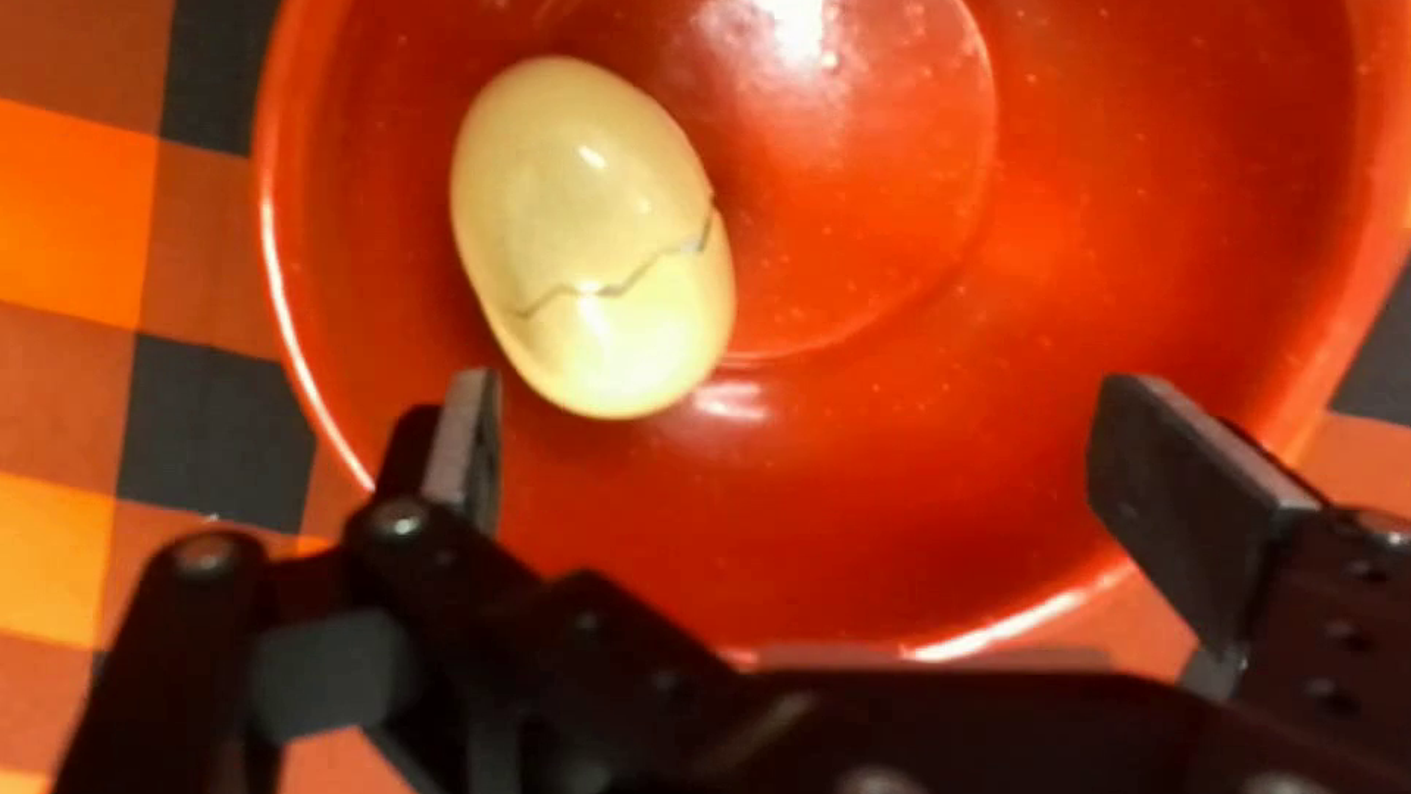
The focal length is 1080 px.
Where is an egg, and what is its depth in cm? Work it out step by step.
Position in the image: (596, 237)
Opposite edges: (514, 66), (668, 406)
Size in pixels = sqrt((668 - 514)^2 + (406 - 66)^2) = 373 px
Real size: about 6.2 cm
Distance from the camera = focal length * real size / size in pixels = 1080 * 6.2 / 373 = 18.0 cm
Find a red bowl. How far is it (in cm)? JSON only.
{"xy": [1145, 200], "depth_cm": 19.0}
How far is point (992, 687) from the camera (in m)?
0.095
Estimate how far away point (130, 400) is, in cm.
22.7
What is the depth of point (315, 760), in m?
0.268
